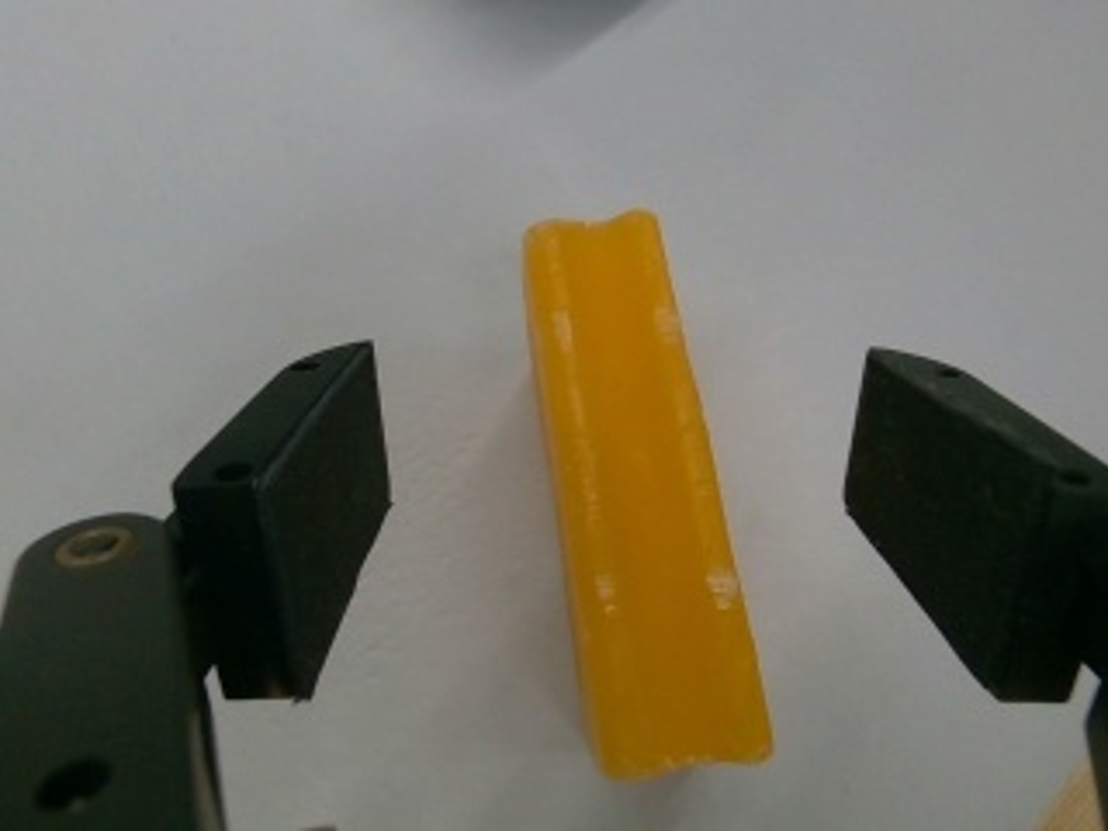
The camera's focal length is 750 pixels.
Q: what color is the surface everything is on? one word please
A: white
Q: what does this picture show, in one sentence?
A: a dark two-fingered gripper is open around a yellow-orange bar resting on a white surface.
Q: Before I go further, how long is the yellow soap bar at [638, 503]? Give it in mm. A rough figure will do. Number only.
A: 104
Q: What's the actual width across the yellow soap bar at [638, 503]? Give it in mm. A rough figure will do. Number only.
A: 30
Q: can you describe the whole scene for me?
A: a yellow-orange bar with a grooved top is lying on a plain white surface, between two dark gripper fingers. there's a blurry grey shape or shadow at the top edge, and a bit of something tan is just visible in the bottom right corner.
